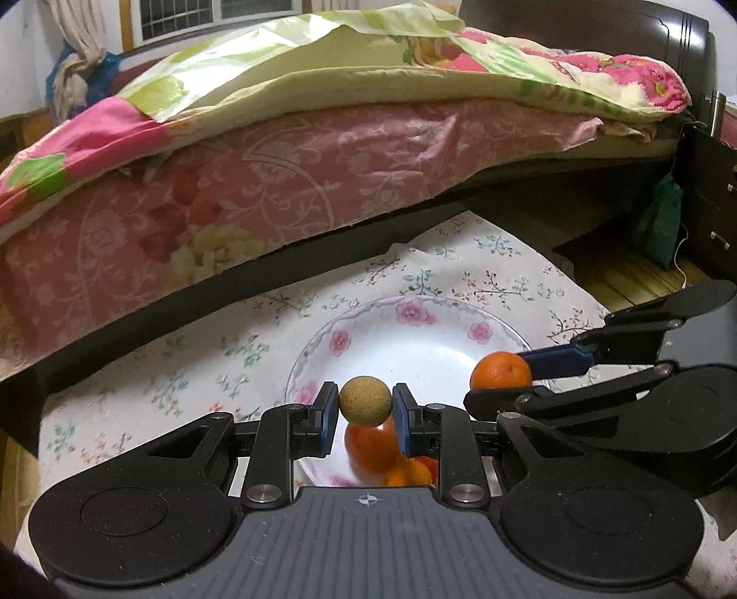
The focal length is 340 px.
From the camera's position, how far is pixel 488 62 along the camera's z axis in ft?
1.739

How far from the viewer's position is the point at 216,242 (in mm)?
273

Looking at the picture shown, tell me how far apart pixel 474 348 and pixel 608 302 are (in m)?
0.687

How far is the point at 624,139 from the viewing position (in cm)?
49.6

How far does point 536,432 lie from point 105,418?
0.325 meters

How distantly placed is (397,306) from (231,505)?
9.33 inches

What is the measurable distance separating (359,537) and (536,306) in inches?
12.31

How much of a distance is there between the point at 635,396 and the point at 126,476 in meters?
0.145

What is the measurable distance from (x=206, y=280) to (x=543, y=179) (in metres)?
0.486

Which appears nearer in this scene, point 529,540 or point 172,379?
point 529,540

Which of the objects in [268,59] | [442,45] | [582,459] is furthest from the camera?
[442,45]

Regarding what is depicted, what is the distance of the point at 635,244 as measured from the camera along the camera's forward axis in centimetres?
85.8

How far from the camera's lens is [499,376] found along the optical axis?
0.167 m

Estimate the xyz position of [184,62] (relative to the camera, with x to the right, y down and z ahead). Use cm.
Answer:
(-18.1, -24.9, 23.6)

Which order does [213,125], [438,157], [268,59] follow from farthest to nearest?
[438,157] > [268,59] > [213,125]

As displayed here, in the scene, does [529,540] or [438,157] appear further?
[438,157]

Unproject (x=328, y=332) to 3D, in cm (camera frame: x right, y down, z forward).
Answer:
(-3.0, 1.5, 26.1)

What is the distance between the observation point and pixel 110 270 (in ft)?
0.773

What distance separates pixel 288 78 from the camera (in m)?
0.241

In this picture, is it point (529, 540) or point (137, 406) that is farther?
point (137, 406)

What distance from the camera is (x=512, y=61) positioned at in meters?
0.543

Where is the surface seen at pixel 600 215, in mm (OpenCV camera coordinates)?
(529, -220, 623)

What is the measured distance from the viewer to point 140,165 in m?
0.219
